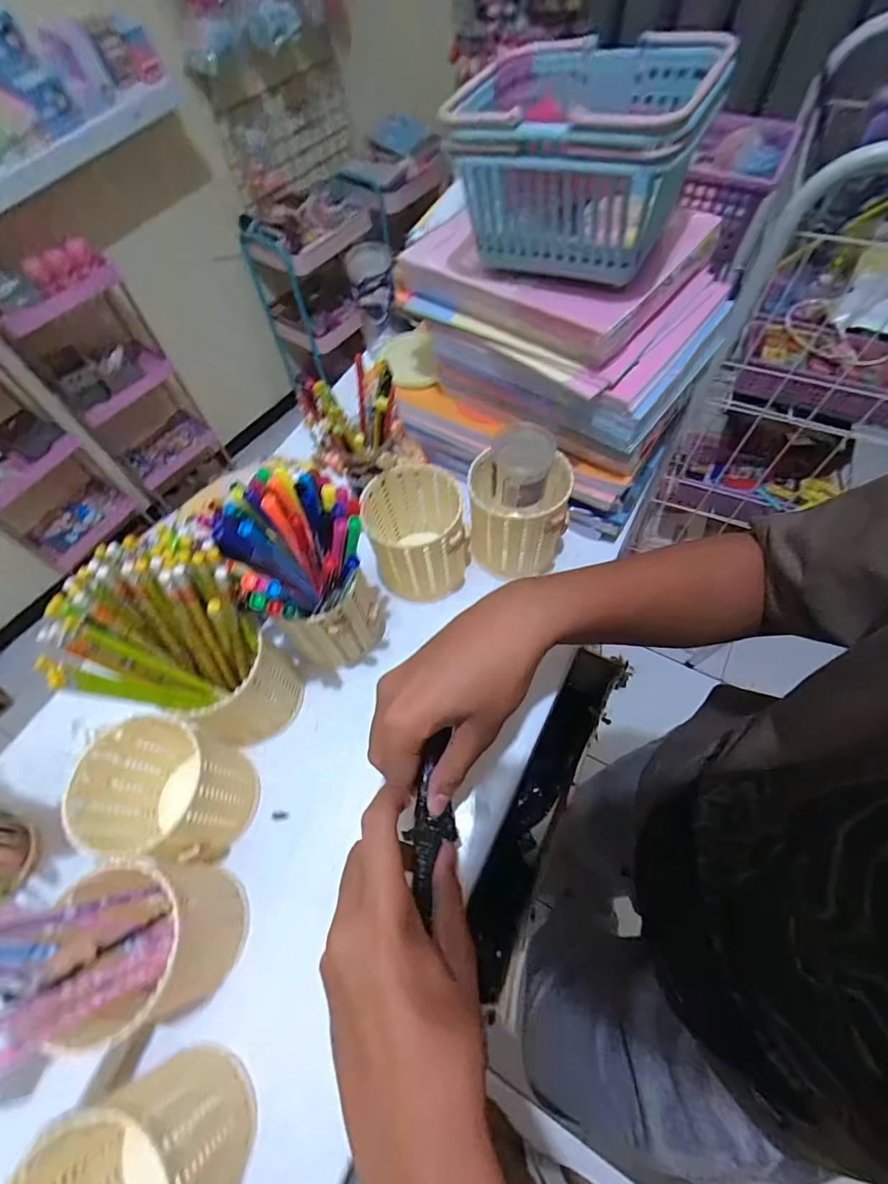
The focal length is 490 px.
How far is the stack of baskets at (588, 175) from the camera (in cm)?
34.6
